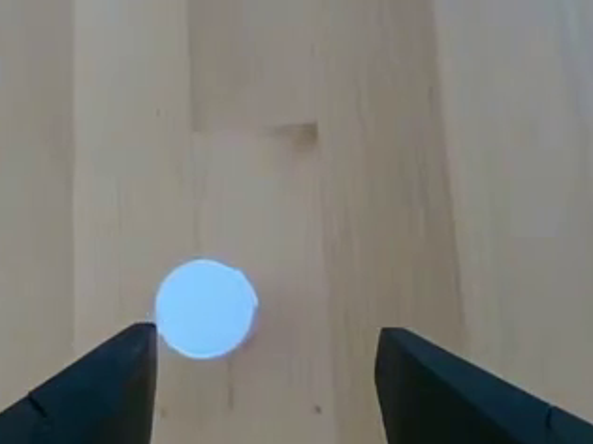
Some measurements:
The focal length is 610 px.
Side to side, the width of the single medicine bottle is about three centimetres.
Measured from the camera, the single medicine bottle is sixteen centimetres away.
